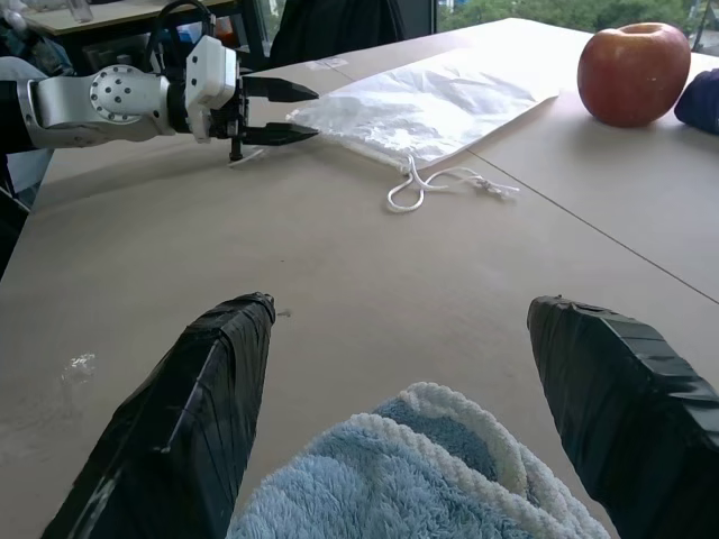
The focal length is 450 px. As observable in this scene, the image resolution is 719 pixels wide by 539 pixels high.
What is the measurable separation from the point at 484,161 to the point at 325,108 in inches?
7.26

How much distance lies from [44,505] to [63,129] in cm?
32.7

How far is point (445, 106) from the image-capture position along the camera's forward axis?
473 millimetres

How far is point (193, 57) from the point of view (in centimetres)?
37.5

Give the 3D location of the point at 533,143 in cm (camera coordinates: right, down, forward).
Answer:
(16.1, -11.6, 39.7)

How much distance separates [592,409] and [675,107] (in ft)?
1.45

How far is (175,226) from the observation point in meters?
0.35

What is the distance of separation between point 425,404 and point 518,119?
0.37m

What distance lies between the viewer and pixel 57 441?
0.680 ft

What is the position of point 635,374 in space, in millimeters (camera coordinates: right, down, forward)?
(42, 15, 66)

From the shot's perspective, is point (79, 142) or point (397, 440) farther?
point (79, 142)

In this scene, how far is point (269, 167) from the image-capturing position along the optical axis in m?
0.41

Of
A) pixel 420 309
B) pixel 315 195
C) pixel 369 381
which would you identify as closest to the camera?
pixel 369 381

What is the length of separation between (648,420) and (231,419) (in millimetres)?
63

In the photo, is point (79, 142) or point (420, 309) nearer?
point (420, 309)

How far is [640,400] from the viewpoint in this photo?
2.50 inches

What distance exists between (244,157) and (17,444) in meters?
0.30

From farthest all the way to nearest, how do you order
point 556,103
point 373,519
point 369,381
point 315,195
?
point 556,103 → point 315,195 → point 369,381 → point 373,519

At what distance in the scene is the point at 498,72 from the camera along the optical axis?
0.54m

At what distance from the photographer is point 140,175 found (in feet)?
1.42

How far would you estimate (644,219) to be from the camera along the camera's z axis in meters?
0.29

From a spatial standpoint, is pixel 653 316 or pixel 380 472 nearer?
pixel 380 472

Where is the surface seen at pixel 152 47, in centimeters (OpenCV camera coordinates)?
(-17.9, -19.8, 38.8)
